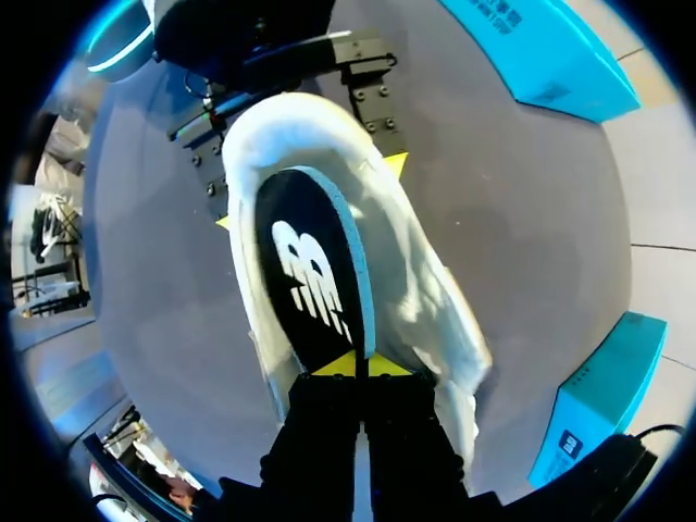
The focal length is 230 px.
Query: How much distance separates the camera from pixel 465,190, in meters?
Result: ~0.179 m
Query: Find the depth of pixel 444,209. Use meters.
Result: ~0.179 m
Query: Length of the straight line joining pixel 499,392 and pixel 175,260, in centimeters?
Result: ~37.1 cm
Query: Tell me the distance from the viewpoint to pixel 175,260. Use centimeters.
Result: ~16.2 cm
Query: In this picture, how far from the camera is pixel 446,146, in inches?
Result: ~6.9 in
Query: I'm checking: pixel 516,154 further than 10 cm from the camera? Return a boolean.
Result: True
